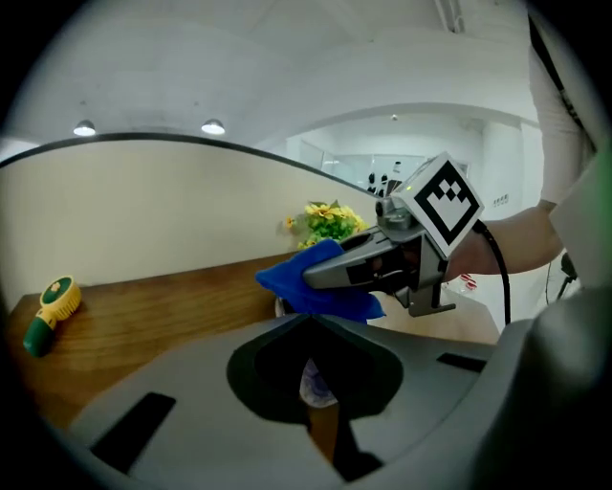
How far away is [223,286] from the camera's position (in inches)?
9.51

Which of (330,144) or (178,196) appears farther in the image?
(330,144)

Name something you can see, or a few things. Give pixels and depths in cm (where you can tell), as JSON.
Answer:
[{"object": "cloth", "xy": [293, 285], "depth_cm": 16.9}, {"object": "calculator", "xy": [316, 385]}]

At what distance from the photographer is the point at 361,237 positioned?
0.183 m

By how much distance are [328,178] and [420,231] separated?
0.439 m

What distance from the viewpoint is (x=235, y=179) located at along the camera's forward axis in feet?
0.910

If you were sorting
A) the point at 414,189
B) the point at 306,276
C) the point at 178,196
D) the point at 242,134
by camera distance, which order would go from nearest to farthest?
the point at 414,189 < the point at 306,276 < the point at 178,196 < the point at 242,134

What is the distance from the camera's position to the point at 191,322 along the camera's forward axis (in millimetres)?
153

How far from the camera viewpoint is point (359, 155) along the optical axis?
10.972 feet

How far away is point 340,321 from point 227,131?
555.6cm

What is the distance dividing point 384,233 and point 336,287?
8.0cm

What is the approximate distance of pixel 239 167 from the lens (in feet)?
0.903

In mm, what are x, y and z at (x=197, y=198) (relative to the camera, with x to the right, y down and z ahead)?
(-217, -88, 236)

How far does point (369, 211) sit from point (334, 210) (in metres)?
0.502

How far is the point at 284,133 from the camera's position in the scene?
2457 millimetres

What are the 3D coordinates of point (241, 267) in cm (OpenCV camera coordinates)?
(-15.6, 5.6, 31.7)

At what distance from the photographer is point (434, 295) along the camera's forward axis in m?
0.122
